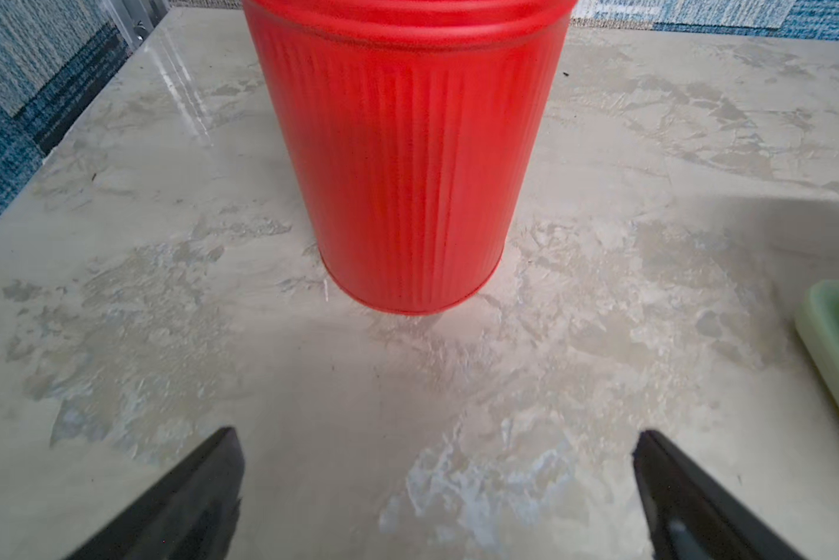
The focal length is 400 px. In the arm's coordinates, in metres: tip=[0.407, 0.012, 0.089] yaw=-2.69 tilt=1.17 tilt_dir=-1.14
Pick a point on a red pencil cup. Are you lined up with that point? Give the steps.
Red pencil cup: at (409, 28)
Where the gripper would land if it went straight down: (434, 497)
Offset right in the picture ≈ -0.012 m
Offset up in the picture ≈ 0.070 m
Picture right, in the arm's axes = (cos(yaw), sin(yaw)) = (cos(-2.69), sin(-2.69)) = (-0.900, -0.436)
Picture up, in the arm's axes = (-sin(yaw), cos(yaw)) = (0.436, -0.900)
Move = offset right * picture right + offset up * picture up = -0.012 * (-0.900, -0.436) + 0.070 * (0.436, -0.900) = (0.041, -0.058) m
Goal = tip + move = (0.407, 0.012) + (0.041, -0.058) = (0.448, -0.046) m
Distance to move = sqrt(0.041^2 + (-0.058)^2) = 0.071 m
Lined up (within 0.02 m)? 0.071 >= 0.02, so no
